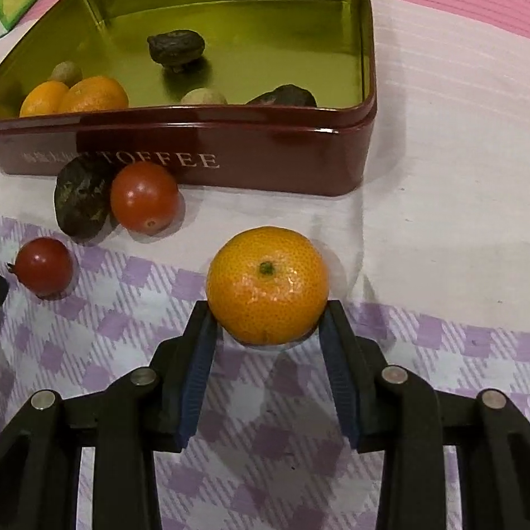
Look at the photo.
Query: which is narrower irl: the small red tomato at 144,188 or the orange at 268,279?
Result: small red tomato
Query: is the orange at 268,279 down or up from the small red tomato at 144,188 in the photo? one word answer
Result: down
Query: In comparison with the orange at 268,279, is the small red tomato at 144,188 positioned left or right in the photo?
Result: left
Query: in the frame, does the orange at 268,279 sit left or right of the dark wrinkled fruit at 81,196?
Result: right
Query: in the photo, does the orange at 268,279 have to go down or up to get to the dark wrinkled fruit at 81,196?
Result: up
